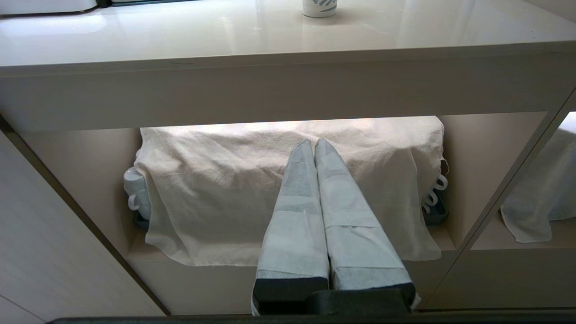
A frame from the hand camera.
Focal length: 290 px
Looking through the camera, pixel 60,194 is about 53.9 centimeters away.
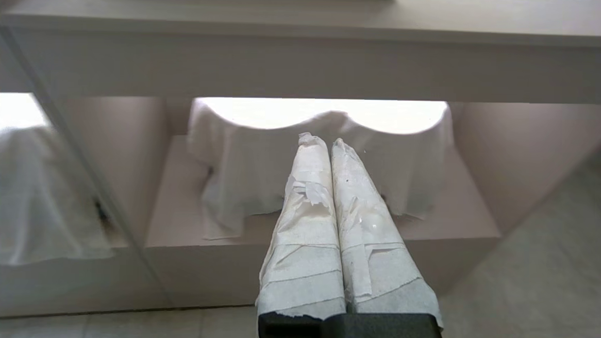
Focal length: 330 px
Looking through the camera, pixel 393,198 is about 70.5 centimeters away.
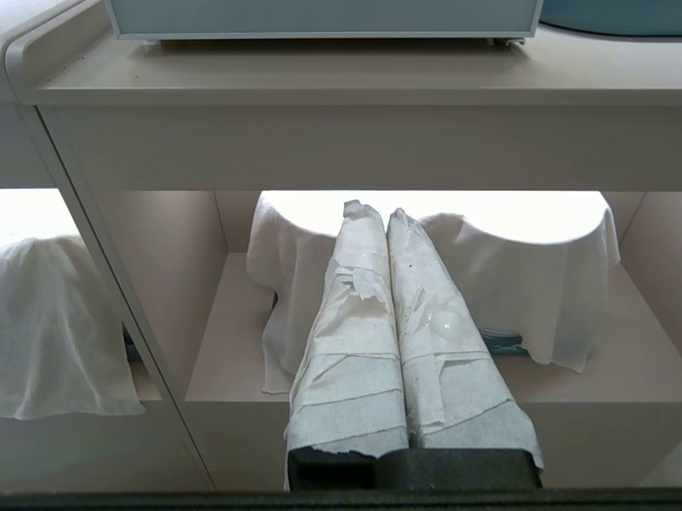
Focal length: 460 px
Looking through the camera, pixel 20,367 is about 71.2 centimeters away.
